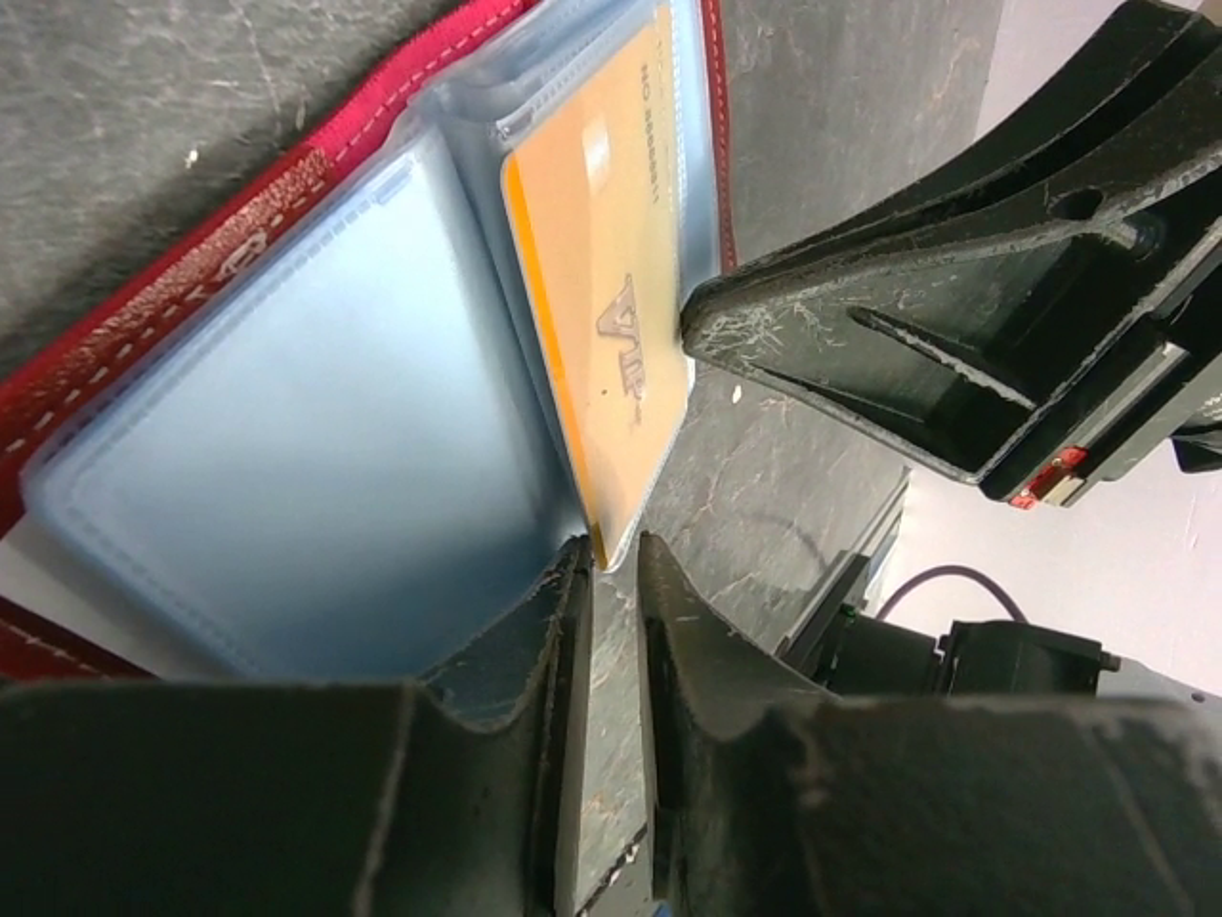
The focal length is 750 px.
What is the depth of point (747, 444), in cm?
26.2
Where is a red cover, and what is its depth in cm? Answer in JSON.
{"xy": [65, 377], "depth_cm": 6.7}
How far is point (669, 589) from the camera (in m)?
0.112
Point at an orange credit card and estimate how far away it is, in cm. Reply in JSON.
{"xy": [587, 182], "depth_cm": 11.3}
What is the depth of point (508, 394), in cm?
11.6
